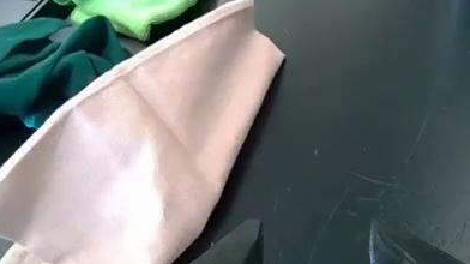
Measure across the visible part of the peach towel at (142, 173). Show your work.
Physical span ≈ 10.4 cm
Opposite edges: (70, 100), (200, 231)
Span in pixels = √((200 − 70)² + (231 − 100)²) = 185 px
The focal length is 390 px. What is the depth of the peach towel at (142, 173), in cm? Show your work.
Depth = focal length × physical span / span in pixels = 390 × 10.4 / 185 = 21.9 cm
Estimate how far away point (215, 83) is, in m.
0.253
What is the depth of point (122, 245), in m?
0.220
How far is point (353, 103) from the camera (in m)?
0.252
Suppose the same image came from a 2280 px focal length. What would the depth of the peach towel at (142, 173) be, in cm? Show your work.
Depth = focal length × physical span / span in pixels = 2280 × 10.4 / 185 = 128.2 cm
